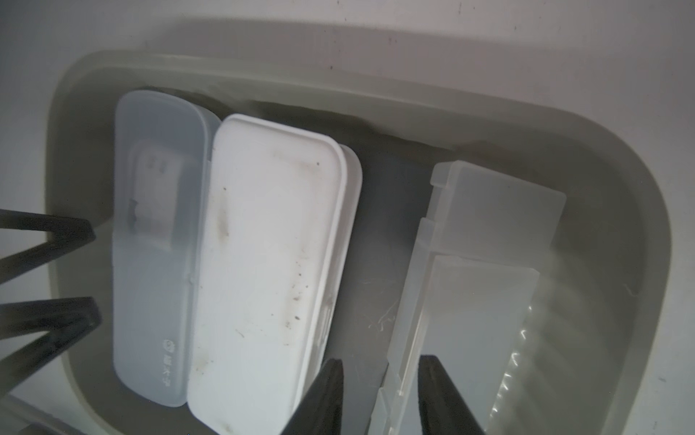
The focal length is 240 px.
Input: The surface at (x=180, y=42) is less than 370 millimeters from camera, true?
Options: No | Yes
Output: Yes
Input: How far is the surface at (x=319, y=236) from where the picture was taken?
Options: 21 millimeters | 38 millimeters | 130 millimeters | 70 millimeters
Output: 130 millimeters
Input: What is the distance between the camera and the surface at (x=265, y=232)?
Options: 140 millimeters | 223 millimeters
Output: 140 millimeters
Input: Please tell me the depth of the surface at (x=641, y=29) as seen from the camera.
Options: 135 millimeters | 82 millimeters
Output: 135 millimeters
Input: what depth is the surface at (x=171, y=111) at
Options: 112 millimeters | 79 millimeters | 158 millimeters | 56 millimeters
Output: 158 millimeters
Input: Estimate how far from the lens the surface at (x=636, y=46) is.
Options: 237 millimeters | 136 millimeters
Output: 136 millimeters
Input: Is the separation between the surface at (x=418, y=286) and the camera under 300 millimeters?
Options: No | Yes
Output: Yes
